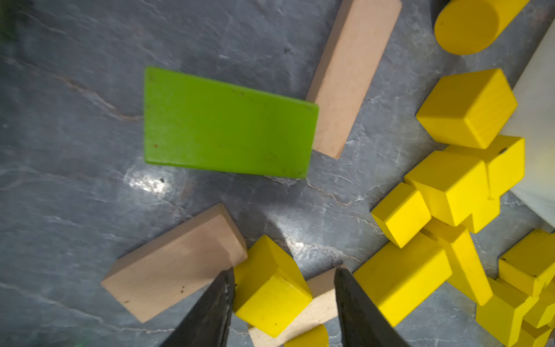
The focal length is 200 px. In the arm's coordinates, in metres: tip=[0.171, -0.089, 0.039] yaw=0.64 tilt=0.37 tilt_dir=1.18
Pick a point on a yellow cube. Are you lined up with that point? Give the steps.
Yellow cube: at (270, 288)
Where the gripper would land: (279, 281)
Offset right in the picture ≈ -0.006 m
Offset up in the picture ≈ 0.001 m
Picture right, in the arm's axes = (cos(yaw), sin(yaw)) = (cos(0.64), sin(0.64)) = (0.802, 0.597)
Picture up, in the arm's axes = (-sin(yaw), cos(yaw)) = (-0.597, 0.802)
Move = offset right * picture right + offset up * picture up = -0.006 * (0.802, 0.597) + 0.001 * (-0.597, 0.802) = (-0.005, -0.003) m
New position = tip + move = (0.171, -0.089) + (-0.005, -0.003) = (0.166, -0.092) m
Distance to move = sqrt((-0.005)^2 + (-0.003)^2) = 0.006 m
Lined up (within 0.02 m)? 0.006 < 0.02, so yes
